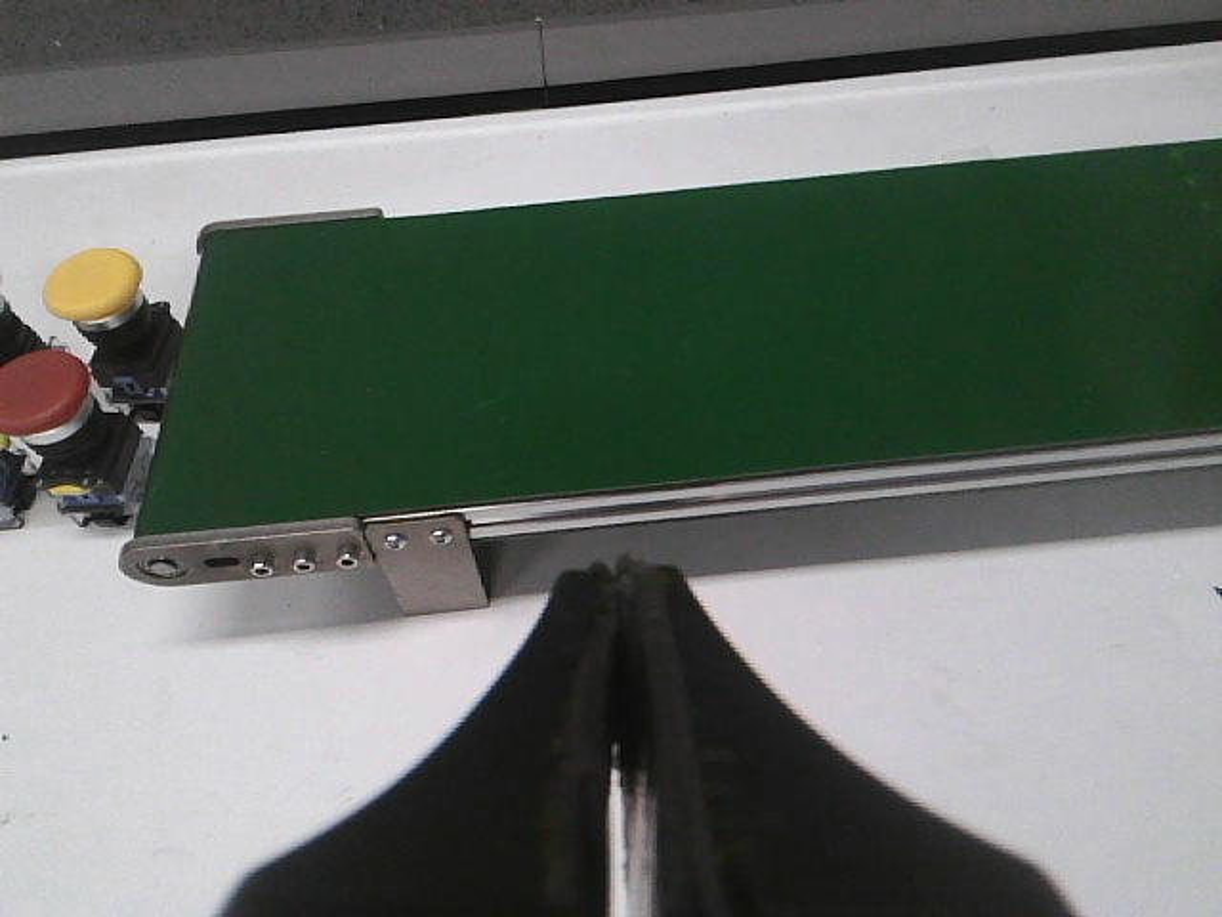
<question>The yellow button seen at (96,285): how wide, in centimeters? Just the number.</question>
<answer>3.6</answer>
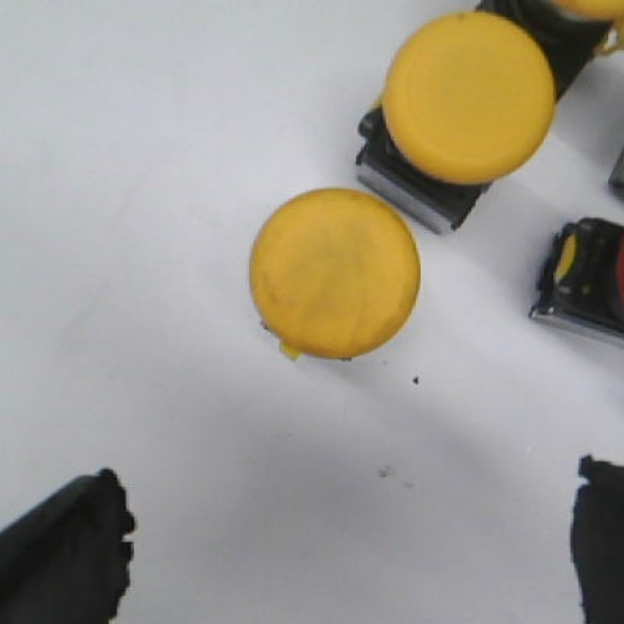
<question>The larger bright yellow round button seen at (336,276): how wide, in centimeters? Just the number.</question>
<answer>3.7</answer>
